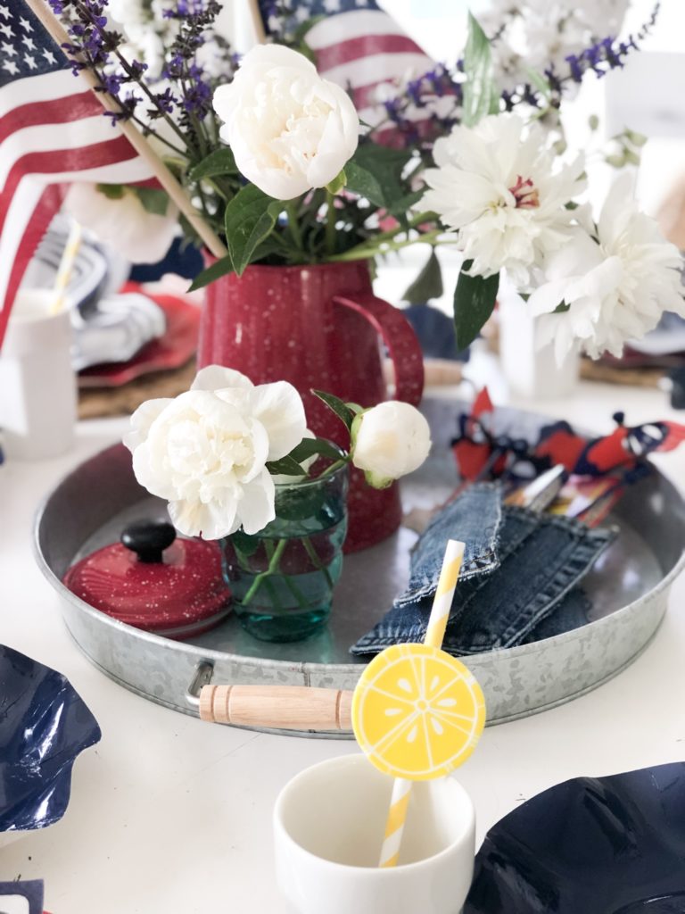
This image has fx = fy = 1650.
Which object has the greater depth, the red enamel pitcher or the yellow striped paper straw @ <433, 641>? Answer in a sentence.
From the camera's viewpoint, the farther of the red enamel pitcher and the yellow striped paper straw @ <433, 641> is the red enamel pitcher.
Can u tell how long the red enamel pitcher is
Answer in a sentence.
From one end to the other, the red enamel pitcher is roughly 8 inches.
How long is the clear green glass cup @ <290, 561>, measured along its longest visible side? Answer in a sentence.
The longest measurement of the clear green glass cup @ <290, 561> is around 5 inches.
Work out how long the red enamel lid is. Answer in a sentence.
Tip to tip, the red enamel lid measures about 4 inches.
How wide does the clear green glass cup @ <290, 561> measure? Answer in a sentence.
The span of the clear green glass cup @ <290, 561> from edge to edge is 3 inches.
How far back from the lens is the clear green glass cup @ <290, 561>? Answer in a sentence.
Along the camera's viewing axis, the clear green glass cup @ <290, 561> is 40 inches out.
